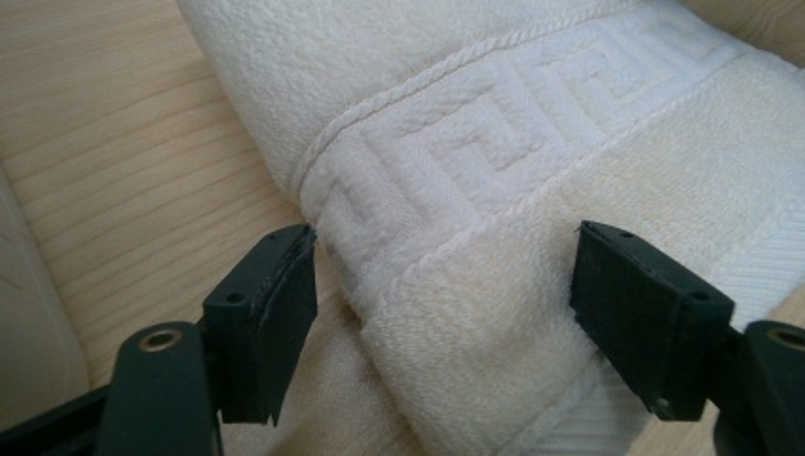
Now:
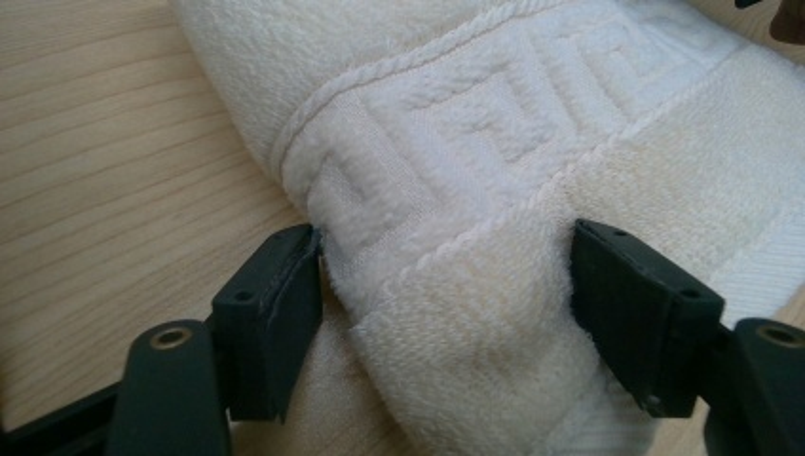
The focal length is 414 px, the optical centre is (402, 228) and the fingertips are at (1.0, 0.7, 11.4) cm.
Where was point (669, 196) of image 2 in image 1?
[660, 194]
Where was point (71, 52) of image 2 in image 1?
[131, 108]
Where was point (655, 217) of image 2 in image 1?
[651, 213]
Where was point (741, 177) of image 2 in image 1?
[735, 177]
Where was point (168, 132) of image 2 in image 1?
[211, 170]
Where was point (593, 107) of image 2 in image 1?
[576, 123]
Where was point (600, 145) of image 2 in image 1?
[587, 154]
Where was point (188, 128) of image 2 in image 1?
[228, 165]
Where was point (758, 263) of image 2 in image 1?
[756, 256]
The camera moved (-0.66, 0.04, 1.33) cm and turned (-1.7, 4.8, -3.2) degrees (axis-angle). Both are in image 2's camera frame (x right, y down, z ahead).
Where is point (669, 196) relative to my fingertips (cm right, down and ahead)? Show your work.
Same point in image 1: (660, 194)
Lens distortion: small
With the camera's turn undone = (660, 194) rotated by (1.7, -4.8, 3.2) degrees = (616, 196)
Parallax in x = 616 - 669 = -53 px
Pixels from centre = 616 - 402 = 214 px
Depth = (focal length * move right - pixels from centre * move ahead) / parallax = (414 * (-0.66) - 214 * 1.33) / (-53) = (-273.24 - 284.62) / (-53) = -557.86 / (-53) = 10.5 cm
Right of the camera = (x - centre x) * depth / focal length = (669 - 402) * 10.5 / 414 = 6.8 cm
Down from the camera = (y - centre y) * depth / focal length = (196 - 228) * 10.5 / 414 = -0.8 cm
Offset = (right, down, depth) - fingertips = (6.8, -0.8, 10.5) - (1.0, 0.7, 11.4) = (5.8, -1.5, -0.9) cm
Between the fingers? no
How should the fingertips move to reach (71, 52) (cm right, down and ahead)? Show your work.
Same point in image 1: (131, 108)
Lens distortion: small
With the camera's turn undone = (131, 108) rotated by (1.7, -4.8, 3.2) degrees = (84, 70)
Parallax in y = 70 - 52 = 18 px
Pixels from centre = 70 - 228 = -158 px
Depth = (focal length * move down - pixels from centre * move ahead) / parallax = (414 * 0.04 - (-158) * 1.33) / 18 = (16.56 - (-210.14)) / 18 = 226.7 / 18 = 12.6 cm
Right of the camera = (x - centre x) * depth / focal length = (71 - 402) * 12.6 / 414 = -10.1 cm
Down from the camera = (y - centre y) * depth / focal length = (52 - 228) * 12.6 / 414 = -5.4 cm
Offset = (right, down, depth) - fingertips = (-10.1, -5.4, 12.6) - (1.0, 0.7, 11.4) = (-11.1, -6.1, 1.2) cm
Between the fingers? no
